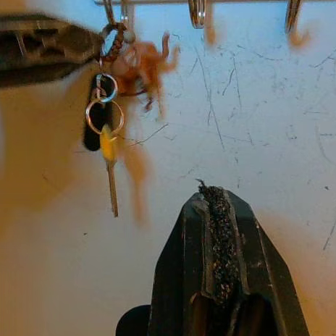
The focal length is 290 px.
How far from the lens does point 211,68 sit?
137 millimetres

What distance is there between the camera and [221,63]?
0.135 metres

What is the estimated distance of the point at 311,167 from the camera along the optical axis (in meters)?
0.125

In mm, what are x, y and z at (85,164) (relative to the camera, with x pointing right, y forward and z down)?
(-50, 179, -2)

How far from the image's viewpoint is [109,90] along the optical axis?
0.489 ft

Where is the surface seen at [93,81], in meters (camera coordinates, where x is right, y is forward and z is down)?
(-0.037, 0.148, -0.044)

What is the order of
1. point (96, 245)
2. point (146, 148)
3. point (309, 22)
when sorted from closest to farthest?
point (309, 22) → point (146, 148) → point (96, 245)

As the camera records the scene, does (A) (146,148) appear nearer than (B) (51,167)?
Yes

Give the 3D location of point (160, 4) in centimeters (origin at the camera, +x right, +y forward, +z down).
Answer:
(-0.4, 14.1, -8.0)

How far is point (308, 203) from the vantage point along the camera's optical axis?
0.420 feet

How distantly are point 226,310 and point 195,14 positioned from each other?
0.125m

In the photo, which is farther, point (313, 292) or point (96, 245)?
point (96, 245)

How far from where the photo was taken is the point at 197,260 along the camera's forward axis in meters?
0.071

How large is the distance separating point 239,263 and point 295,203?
0.073 metres

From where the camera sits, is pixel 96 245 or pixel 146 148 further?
pixel 96 245

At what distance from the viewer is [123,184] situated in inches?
6.65

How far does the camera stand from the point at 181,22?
13.9 centimetres

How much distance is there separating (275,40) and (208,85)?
35 millimetres

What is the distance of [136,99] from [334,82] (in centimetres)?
9.3

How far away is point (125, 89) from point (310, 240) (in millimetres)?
116

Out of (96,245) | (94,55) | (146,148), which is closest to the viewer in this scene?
(94,55)

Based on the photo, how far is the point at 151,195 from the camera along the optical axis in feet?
0.534

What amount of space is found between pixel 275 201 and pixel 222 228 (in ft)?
0.210
